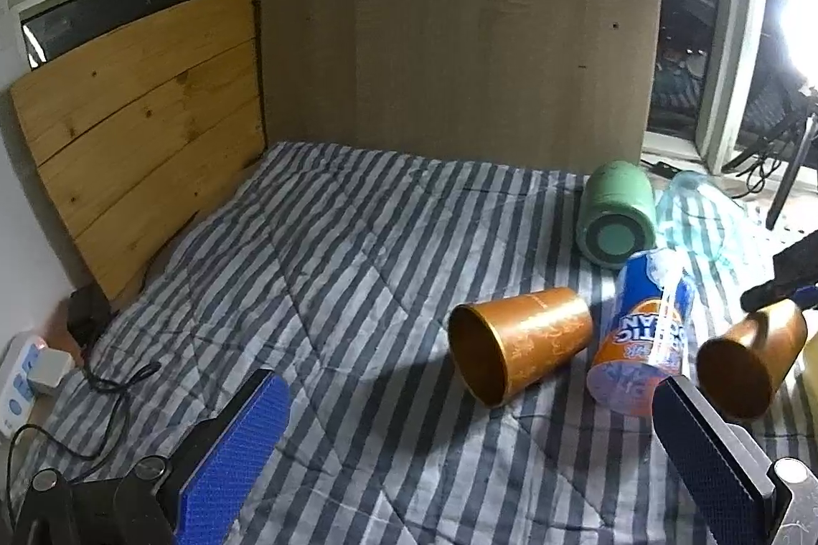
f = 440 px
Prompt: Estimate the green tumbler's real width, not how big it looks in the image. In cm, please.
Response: 7.5 cm

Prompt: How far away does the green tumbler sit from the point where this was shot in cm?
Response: 39.7 cm

